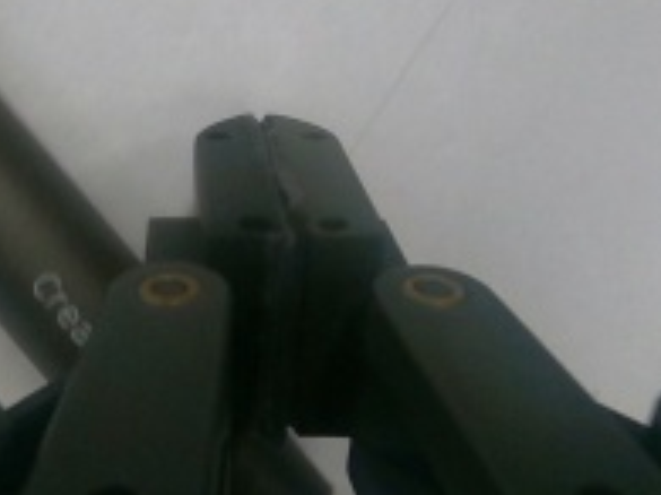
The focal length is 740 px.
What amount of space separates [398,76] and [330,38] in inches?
0.50

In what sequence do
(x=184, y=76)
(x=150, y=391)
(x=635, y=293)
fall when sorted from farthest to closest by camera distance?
(x=635, y=293), (x=184, y=76), (x=150, y=391)

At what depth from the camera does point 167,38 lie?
110 millimetres

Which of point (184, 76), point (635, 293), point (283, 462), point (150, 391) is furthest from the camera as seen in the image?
point (635, 293)

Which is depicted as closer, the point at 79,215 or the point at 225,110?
the point at 79,215

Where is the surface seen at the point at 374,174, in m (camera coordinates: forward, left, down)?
(0.119, -0.006, -0.012)

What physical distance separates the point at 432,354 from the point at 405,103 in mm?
60

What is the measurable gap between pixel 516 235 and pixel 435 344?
0.06 metres

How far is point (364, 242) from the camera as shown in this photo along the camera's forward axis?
8.4 cm

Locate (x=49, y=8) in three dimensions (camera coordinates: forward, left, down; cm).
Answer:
(10.4, 4.2, -3.5)

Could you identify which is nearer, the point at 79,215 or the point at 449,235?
the point at 79,215

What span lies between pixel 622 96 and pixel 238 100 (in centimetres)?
6.8

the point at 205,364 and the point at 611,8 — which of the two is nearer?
the point at 205,364

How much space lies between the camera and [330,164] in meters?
0.10

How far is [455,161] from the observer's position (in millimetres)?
124

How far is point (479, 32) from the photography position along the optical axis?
128 millimetres

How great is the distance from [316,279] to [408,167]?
0.143ft

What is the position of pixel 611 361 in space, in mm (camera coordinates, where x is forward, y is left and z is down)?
(131, -46, 19)

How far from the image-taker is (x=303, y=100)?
11.6 cm

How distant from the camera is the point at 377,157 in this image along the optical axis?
120mm

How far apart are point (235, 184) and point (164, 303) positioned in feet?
0.07

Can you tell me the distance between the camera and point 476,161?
0.412 feet

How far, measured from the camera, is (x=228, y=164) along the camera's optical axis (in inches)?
3.68
